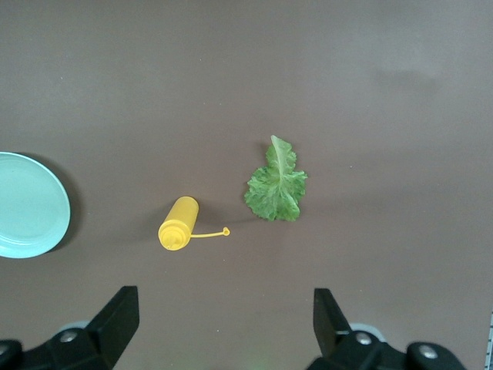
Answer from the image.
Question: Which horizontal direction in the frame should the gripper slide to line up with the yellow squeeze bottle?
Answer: left

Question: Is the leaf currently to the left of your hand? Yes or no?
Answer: no

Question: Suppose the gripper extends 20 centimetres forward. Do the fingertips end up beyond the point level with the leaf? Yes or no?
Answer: no

